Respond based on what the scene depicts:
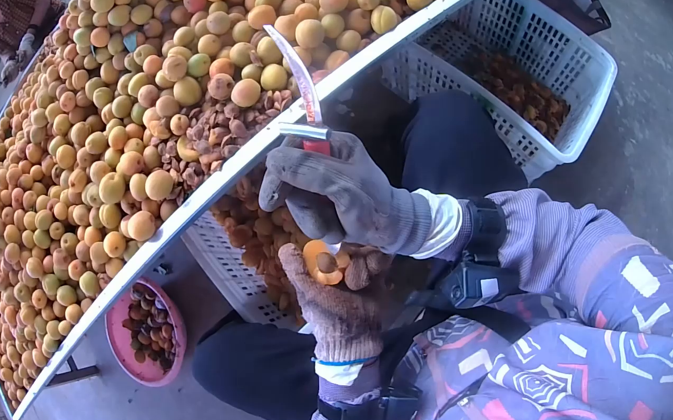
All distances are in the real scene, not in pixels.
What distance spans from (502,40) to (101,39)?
983 millimetres

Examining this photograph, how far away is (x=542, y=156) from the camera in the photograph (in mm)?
557

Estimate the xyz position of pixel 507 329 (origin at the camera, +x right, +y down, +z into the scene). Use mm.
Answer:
(182, 129, 294)

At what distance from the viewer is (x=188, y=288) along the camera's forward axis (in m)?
0.93

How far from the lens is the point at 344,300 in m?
0.29

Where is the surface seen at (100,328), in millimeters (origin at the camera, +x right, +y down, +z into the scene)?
(-814, 417, 845)

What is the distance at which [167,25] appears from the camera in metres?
0.46

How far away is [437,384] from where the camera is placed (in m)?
0.29

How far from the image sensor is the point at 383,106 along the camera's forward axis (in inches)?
33.86

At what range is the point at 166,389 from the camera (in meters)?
0.86

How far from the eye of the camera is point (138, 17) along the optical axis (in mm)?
432

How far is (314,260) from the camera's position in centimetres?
29.9

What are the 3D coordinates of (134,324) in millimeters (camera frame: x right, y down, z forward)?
(-650, 373, 849)

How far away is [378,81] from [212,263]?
2.058 ft
